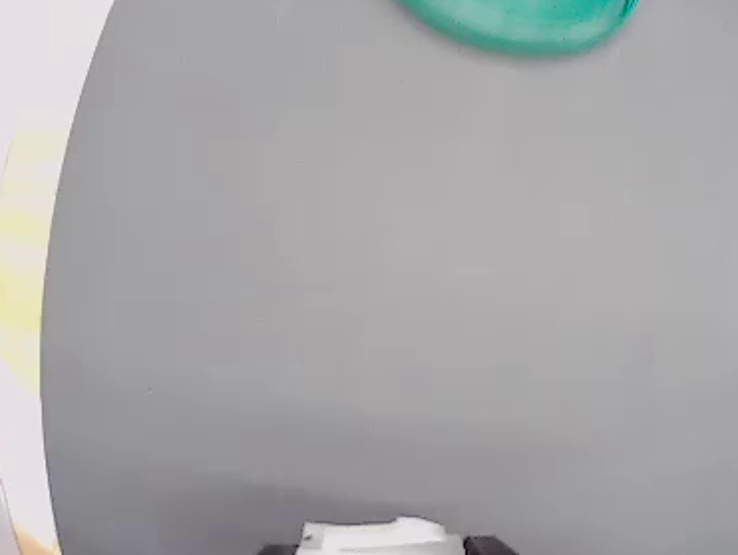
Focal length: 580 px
Question: Work out how far the surface at (663, 472) is from the camera's viewpoint.
Answer: 123 millimetres

Question: Checking: how far is the surface at (484, 60) from my camera right now?
Answer: 134 millimetres

Question: dist the surface at (150, 472) to the surface at (484, 60)?
Answer: 142 millimetres

Question: How far is the surface at (661, 422) from me, looking through this camera?
Answer: 124 millimetres

Question: How far is it from the surface at (34, 512) over to the surface at (719, 56)?
Answer: 279 millimetres

Question: Where along the depth axis is the surface at (34, 512), counting from the camera?
Answer: 136 millimetres

Question: is the surface at (719, 56) closer than 55 millimetres to the camera
Write 1 for yes and 0 for no.
Answer: 0

